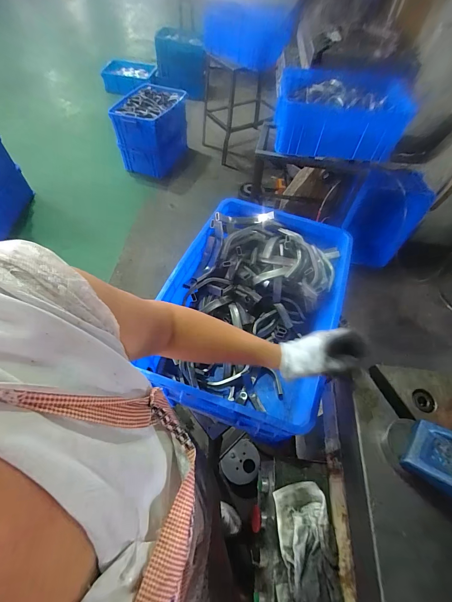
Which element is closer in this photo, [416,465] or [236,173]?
[416,465]

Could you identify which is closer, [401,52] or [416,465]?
[416,465]

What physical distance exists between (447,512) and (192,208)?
199.1cm

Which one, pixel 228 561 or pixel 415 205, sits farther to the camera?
pixel 415 205

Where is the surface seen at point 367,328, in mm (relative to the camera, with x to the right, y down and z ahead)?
(820, 161, 1621)

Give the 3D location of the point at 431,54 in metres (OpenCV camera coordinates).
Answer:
(0.843, -1.008, 1.150)

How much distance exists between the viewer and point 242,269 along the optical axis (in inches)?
27.52

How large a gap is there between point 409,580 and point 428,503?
85mm

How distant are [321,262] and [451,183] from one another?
135.4 cm

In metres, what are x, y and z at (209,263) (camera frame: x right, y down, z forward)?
(-0.040, -0.094, 0.701)

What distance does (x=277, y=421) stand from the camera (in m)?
0.46

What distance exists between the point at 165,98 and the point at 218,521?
8.360ft

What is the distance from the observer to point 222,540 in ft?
3.25

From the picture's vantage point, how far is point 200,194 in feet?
6.69

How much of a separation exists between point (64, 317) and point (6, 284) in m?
0.04

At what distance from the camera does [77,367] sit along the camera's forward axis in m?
0.19

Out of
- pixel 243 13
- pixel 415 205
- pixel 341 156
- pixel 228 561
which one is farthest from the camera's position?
pixel 243 13

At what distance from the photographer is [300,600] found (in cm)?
39.5

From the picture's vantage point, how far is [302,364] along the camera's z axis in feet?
1.34

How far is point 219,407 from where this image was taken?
1.553 feet

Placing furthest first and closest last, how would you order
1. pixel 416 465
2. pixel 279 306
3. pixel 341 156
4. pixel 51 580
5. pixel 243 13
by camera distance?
pixel 243 13 > pixel 341 156 > pixel 279 306 > pixel 416 465 > pixel 51 580

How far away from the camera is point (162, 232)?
6.747ft

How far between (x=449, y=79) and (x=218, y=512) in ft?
6.53
